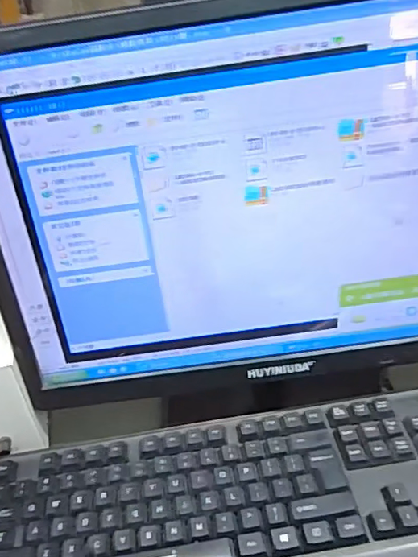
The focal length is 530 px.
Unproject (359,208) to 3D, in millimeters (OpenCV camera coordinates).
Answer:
(115, -52, 410)

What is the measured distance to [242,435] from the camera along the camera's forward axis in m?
0.437

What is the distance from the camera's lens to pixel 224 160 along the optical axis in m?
0.387

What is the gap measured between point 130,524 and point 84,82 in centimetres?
31.7

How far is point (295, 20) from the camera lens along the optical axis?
1.173ft

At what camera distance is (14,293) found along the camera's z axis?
1.363 feet

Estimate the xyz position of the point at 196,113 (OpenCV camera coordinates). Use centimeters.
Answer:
(-0.9, -11.2, 37.3)

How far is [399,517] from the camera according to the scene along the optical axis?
0.372m

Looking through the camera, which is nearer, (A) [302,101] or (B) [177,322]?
(A) [302,101]

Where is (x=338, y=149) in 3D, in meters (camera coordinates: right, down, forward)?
(0.093, -0.092, 0.390)

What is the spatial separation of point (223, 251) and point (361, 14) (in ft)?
0.597

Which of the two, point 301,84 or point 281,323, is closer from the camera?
point 301,84

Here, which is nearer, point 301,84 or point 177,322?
point 301,84

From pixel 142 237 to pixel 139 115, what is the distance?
0.290 ft

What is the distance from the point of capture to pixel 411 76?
1.228 ft

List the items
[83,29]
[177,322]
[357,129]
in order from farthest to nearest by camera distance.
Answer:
[177,322] > [357,129] > [83,29]

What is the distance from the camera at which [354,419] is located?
0.442 meters

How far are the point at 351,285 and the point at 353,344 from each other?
5.4 centimetres

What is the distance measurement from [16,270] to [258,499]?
25.7 cm

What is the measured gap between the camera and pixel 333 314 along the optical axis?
17.24 inches

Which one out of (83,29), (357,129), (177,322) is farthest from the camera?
(177,322)

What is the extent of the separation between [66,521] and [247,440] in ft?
0.515

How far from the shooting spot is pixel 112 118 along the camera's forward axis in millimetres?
370
